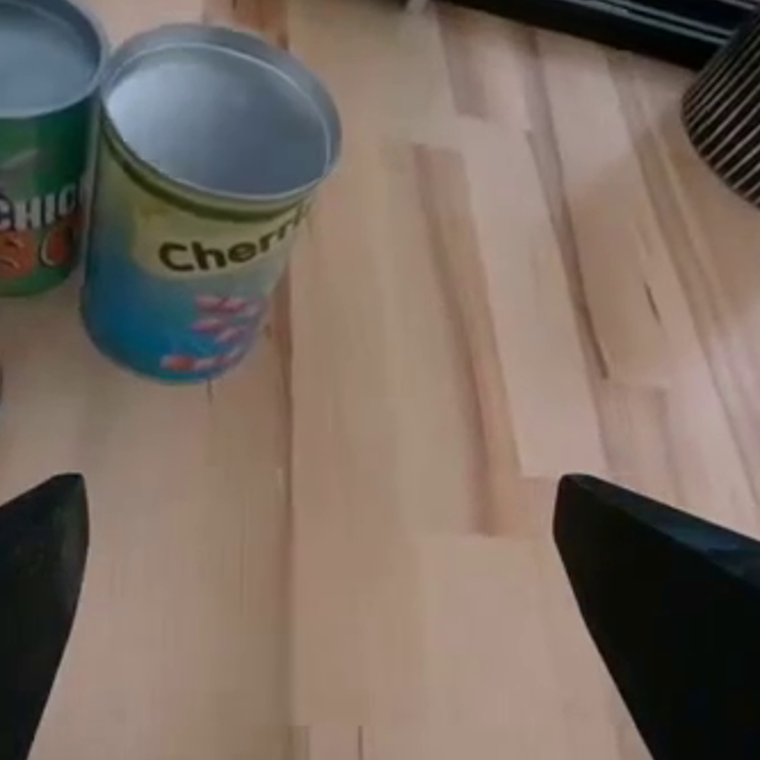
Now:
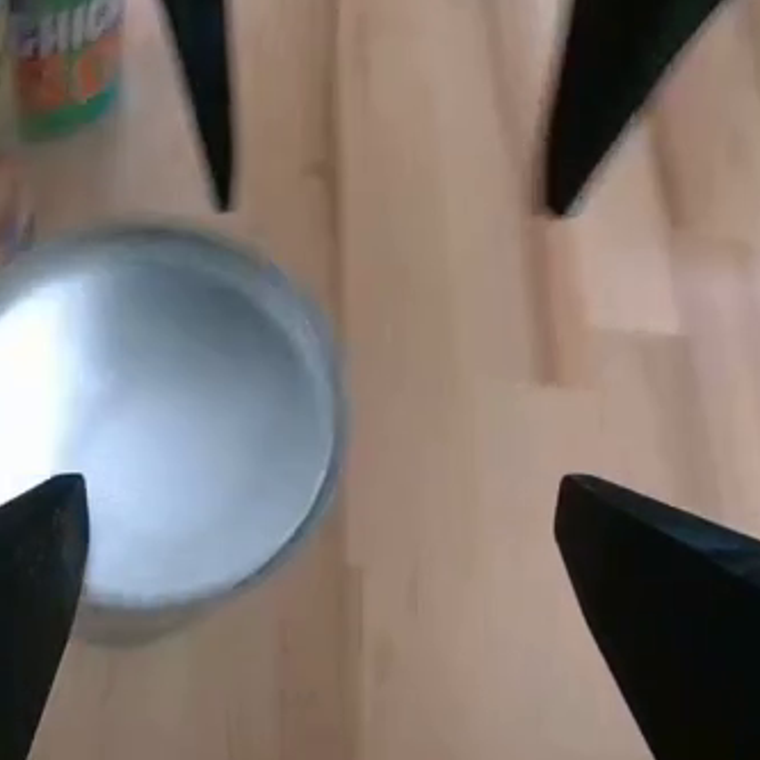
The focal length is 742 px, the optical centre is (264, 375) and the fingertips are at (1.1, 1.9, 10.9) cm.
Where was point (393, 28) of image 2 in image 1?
[340, 195]
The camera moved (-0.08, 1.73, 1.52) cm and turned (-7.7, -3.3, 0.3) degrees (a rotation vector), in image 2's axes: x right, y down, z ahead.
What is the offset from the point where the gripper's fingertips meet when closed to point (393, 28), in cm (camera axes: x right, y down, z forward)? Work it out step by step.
In image 1: (340, 195)
Lens distortion: small
With the camera's turn undone = (340, 195) rotated by (7.7, 3.3, -0.3) degrees = (387, 83)
Parallax in y = 83 − 28 = 55 px
Pixels from centre = 83 − 375 = -292 px
Depth = (focal length × move down − pixels from centre × move ahead) ÷ parallax = (742 × 1.73 − (-292) × 1.52) ÷ 55 = (1283.66 − (-443.84)) ÷ 55 = 1727.5 ÷ 55 = 31.4 cm
Right of the camera ≈ 5.5 cm
Down from the camera ≈ -14.8 cm
Offset = (right, down, depth) − fingertips = (5.5, -14.8, 31.4) − (1.1, 1.9, 10.9) = (4.4, -16.7, 20.5) cm
Is that point where the fingertips would close? no
